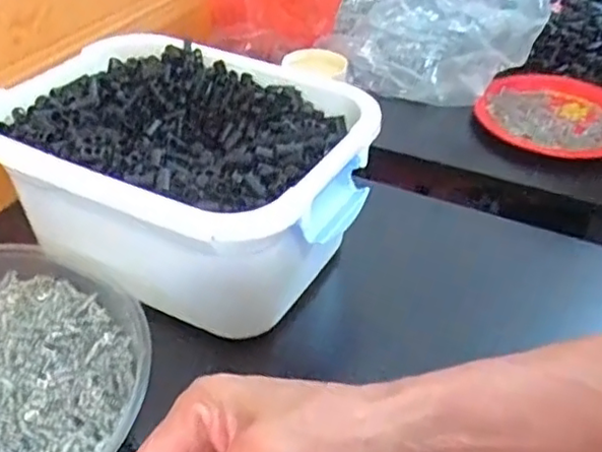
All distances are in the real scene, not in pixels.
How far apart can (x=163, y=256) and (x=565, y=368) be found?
24.6 cm

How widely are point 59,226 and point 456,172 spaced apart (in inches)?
14.31

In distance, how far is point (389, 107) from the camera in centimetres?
69.6

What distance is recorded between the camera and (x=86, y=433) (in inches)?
14.94

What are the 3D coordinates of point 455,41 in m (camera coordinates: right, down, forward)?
(0.181, -0.216, 0.766)

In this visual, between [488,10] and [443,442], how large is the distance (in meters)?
0.599

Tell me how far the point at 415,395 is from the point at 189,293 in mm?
184

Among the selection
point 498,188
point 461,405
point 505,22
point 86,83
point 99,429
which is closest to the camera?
point 461,405

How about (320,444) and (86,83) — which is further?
(86,83)

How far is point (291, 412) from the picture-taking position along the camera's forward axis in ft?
0.932

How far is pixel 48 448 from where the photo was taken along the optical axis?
1.220 ft

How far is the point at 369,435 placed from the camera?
28.8 centimetres

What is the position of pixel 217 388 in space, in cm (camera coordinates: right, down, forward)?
(-3.7, 7.3, 29.8)

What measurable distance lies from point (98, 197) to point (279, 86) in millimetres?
172

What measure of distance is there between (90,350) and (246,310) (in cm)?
10.2

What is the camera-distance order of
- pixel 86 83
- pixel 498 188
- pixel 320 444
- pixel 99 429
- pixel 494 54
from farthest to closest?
pixel 494 54 → pixel 498 188 → pixel 86 83 → pixel 99 429 → pixel 320 444

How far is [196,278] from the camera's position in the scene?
0.421m

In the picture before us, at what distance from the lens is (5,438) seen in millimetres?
372

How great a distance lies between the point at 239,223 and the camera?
367 millimetres

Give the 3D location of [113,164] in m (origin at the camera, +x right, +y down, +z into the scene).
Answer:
(-0.112, -0.037, 0.400)

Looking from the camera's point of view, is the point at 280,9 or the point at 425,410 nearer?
the point at 425,410

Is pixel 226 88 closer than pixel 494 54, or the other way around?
pixel 226 88

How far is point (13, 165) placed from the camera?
0.423 metres
